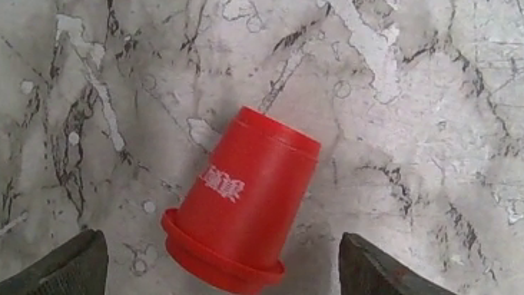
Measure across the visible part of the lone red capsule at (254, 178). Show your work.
Real span ≈ 4.3 cm
Edge pixels: (206, 281), (281, 123)
Span in pixels = √((281 − 206)² + (281 − 123)²) = 175 px
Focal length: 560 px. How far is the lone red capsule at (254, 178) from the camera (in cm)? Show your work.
Distance from the camera = focal length × real span ÷ span in pixels = 560 × 4.3 ÷ 175 = 13.8 cm
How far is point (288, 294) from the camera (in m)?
0.170
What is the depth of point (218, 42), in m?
0.162
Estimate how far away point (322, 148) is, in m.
0.158
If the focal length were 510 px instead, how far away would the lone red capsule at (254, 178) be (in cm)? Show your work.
Distance from the camera = focal length × real span ÷ span in pixels = 510 × 4.3 ÷ 175 = 12.5 cm
